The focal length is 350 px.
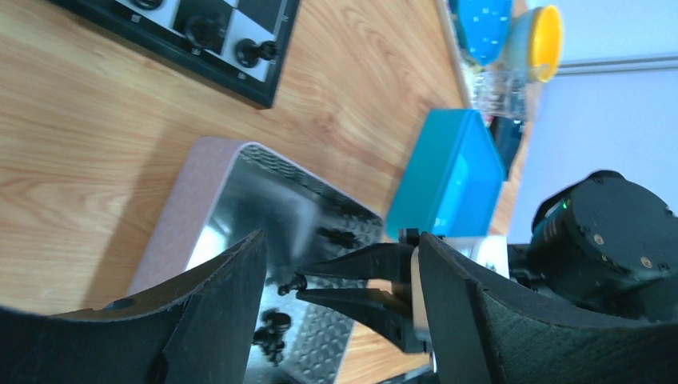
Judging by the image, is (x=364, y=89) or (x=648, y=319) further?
(x=364, y=89)

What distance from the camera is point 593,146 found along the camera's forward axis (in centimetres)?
80.7

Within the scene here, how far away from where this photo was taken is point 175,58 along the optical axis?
0.190 metres

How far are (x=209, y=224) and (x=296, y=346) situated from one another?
0.509 feet

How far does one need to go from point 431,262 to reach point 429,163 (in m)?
0.299

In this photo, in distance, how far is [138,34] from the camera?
0.569ft

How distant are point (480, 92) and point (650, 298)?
1.391ft

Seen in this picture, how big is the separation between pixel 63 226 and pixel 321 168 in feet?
0.624

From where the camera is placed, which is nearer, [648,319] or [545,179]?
[648,319]

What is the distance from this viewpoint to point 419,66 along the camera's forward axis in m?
0.413

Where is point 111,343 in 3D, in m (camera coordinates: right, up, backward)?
(-0.034, -0.021, -0.049)

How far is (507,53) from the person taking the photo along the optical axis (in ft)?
1.772

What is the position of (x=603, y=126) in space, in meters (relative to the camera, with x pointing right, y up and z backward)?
(0.607, 0.163, -0.804)

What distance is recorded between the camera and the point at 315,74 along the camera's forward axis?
0.290 metres

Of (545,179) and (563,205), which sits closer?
(563,205)

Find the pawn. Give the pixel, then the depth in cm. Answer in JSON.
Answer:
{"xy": [293, 285], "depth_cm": 28.2}

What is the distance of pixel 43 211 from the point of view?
169mm

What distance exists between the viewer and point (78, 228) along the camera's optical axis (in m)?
0.181
